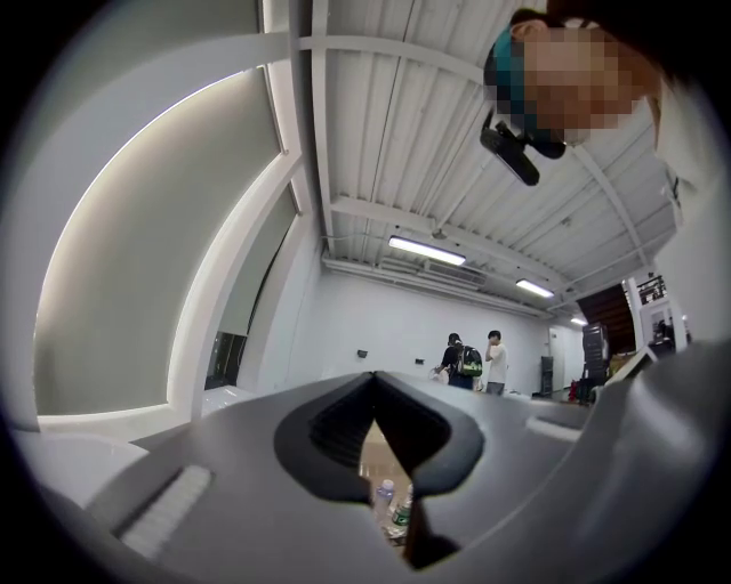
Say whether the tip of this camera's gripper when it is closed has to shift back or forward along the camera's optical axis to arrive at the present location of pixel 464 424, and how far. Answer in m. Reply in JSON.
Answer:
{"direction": "back", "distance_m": 0.056}

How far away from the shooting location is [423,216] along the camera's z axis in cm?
205.3

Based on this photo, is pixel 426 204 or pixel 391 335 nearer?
pixel 426 204

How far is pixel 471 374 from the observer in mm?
1843

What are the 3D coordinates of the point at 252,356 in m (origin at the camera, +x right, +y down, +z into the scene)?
(-1.099, 0.629, 1.398)

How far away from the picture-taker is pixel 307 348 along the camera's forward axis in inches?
109.62

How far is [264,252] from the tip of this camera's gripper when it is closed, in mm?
1728

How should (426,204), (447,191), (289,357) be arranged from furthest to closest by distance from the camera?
(289,357) → (426,204) → (447,191)

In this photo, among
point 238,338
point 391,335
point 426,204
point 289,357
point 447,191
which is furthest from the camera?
point 391,335

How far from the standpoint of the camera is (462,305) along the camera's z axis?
134.53 inches

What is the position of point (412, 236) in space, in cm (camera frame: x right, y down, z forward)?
(66.4, -81.3, 248.1)

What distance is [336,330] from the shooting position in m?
2.958

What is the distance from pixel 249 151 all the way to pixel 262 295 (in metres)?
1.281

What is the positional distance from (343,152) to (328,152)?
0.195m

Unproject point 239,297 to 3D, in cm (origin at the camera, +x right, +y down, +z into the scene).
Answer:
(-107.4, 5.5, 123.3)

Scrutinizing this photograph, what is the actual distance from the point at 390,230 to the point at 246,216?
193.1cm

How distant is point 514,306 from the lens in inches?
124.39

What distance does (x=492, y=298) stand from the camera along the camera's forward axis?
3.083 m

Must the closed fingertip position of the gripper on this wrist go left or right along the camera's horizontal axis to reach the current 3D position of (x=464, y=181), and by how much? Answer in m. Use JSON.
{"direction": "right", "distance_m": 0.996}

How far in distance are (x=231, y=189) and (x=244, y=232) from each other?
0.308m

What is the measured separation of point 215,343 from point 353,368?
7.008ft

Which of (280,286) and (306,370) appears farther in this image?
(306,370)

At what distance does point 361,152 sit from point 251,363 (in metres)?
2.296

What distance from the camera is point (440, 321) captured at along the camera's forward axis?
3.244 m

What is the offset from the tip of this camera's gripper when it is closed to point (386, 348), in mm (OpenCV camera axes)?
(312, 983, 2859)

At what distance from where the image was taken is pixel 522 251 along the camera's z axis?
83.97 inches

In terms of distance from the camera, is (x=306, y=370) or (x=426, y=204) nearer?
(x=426, y=204)
